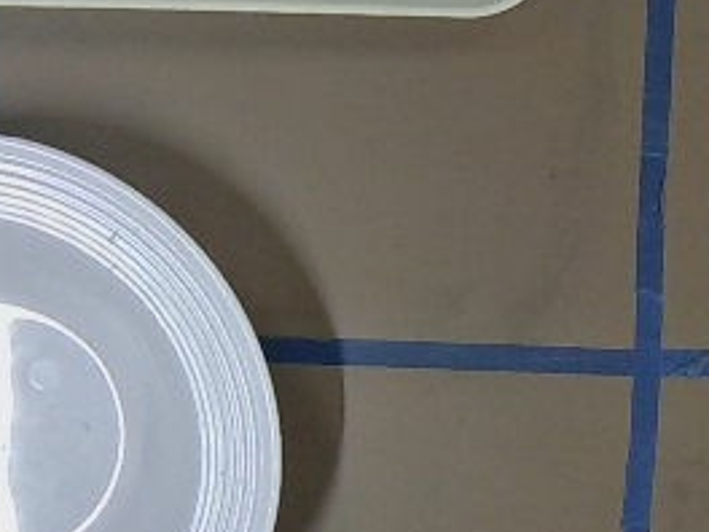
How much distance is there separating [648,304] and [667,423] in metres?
0.045

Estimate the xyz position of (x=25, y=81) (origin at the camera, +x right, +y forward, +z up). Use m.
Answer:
(-0.117, 0.472, 0.067)

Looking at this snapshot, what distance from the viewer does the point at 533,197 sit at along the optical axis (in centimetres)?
45.3

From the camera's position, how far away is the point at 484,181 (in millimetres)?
454

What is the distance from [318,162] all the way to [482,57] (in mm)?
71

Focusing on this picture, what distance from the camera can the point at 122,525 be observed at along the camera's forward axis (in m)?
0.478

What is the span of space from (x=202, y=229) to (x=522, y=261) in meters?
0.117

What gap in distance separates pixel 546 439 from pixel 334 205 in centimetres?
11.7

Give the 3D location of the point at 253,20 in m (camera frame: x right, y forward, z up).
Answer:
(-0.036, 0.458, 0.089)

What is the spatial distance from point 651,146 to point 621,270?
1.84 inches

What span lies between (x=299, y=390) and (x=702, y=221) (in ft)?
0.530

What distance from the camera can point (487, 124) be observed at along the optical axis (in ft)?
1.481

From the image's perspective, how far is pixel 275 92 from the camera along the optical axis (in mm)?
460

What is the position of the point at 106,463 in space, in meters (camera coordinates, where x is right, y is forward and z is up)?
(-0.090, 0.479, -0.072)

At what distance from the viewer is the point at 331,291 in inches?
18.38

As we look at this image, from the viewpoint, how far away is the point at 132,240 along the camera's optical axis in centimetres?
44.1

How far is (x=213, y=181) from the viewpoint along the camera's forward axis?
18.40 inches

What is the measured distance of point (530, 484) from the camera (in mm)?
466

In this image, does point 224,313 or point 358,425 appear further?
point 358,425
